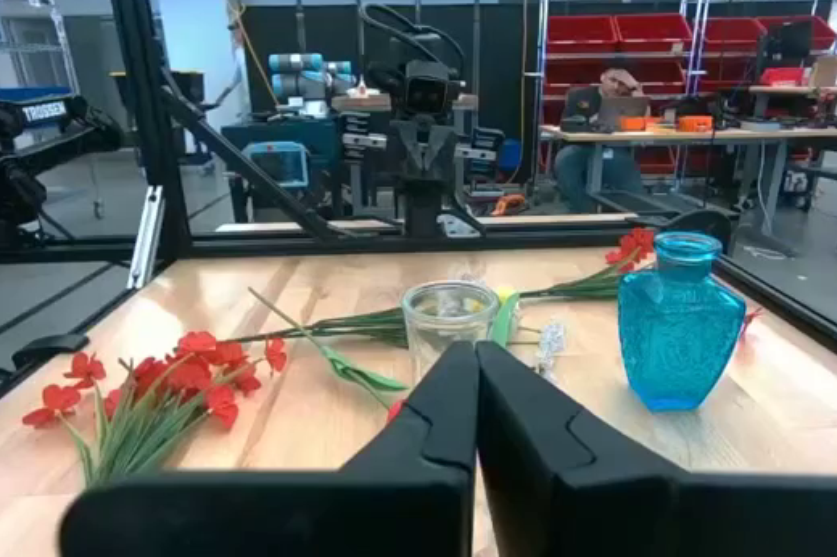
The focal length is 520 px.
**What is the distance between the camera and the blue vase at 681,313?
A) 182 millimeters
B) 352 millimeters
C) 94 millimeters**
B

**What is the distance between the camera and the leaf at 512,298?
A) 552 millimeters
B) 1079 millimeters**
A

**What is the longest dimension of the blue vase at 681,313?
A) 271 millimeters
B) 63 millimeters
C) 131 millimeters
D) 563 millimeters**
C

